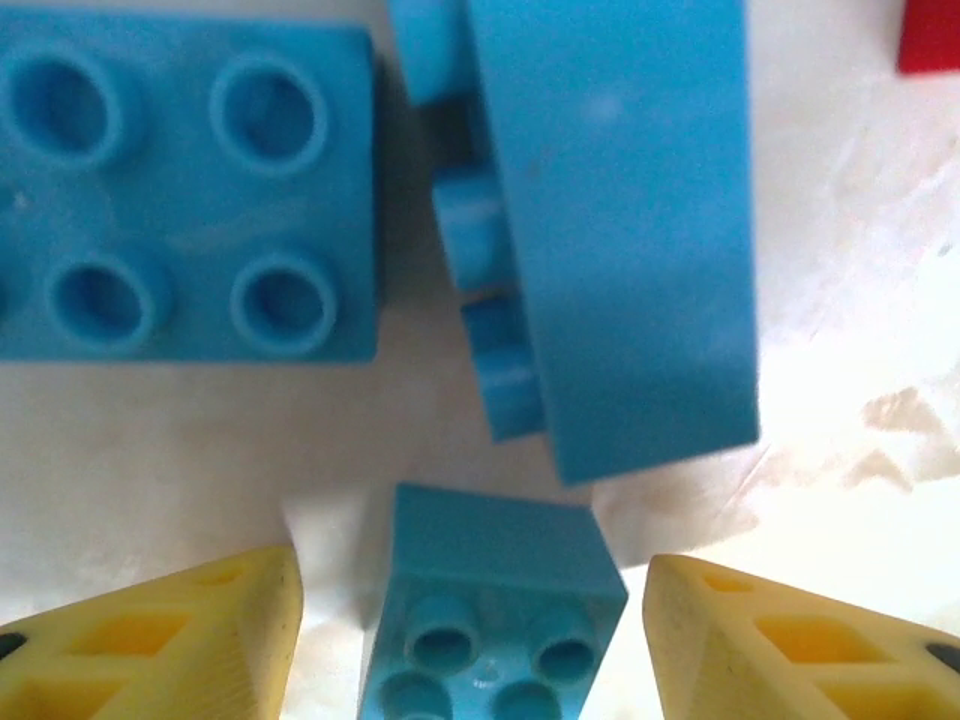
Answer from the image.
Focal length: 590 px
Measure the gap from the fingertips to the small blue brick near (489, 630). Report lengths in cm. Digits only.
1.8

